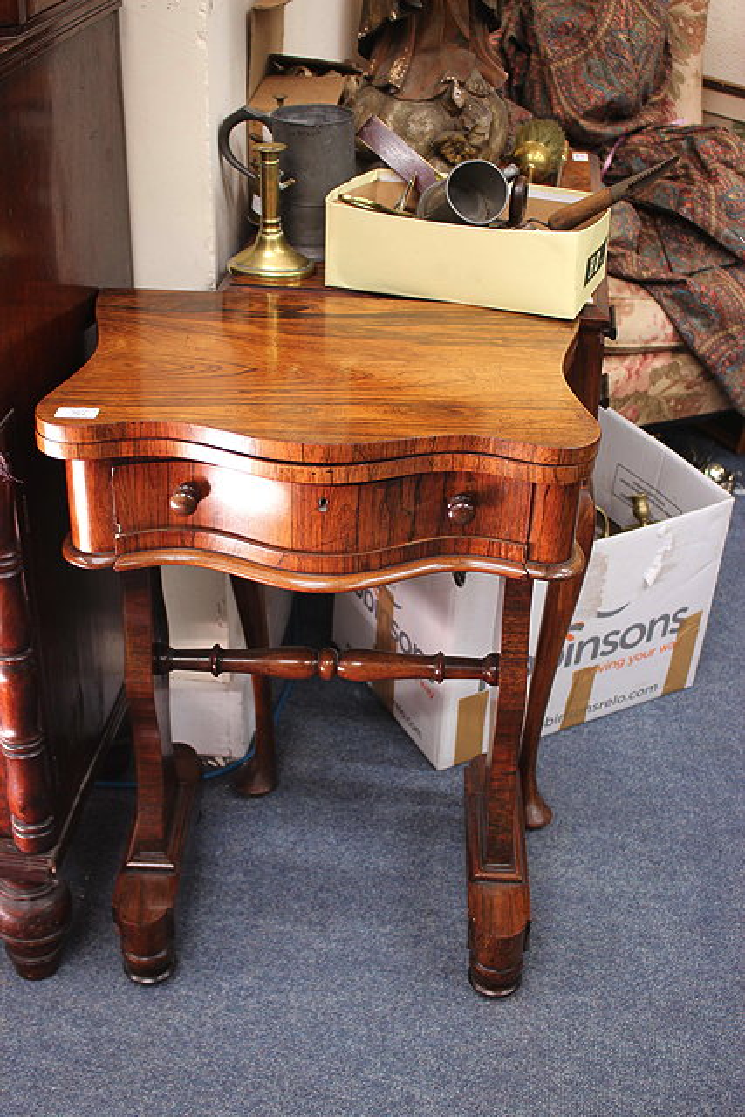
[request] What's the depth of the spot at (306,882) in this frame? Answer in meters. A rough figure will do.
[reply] Its depth is about 2.21 m.
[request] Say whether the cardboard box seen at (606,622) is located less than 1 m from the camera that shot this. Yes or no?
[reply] no
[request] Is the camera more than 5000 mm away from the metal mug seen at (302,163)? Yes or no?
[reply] no
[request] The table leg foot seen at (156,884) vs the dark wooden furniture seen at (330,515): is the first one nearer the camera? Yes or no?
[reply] no
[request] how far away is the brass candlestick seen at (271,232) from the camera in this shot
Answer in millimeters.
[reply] The camera is 2073 mm from the brass candlestick seen at (271,232).
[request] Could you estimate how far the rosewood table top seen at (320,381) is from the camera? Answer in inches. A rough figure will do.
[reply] Estimated at 72 in.
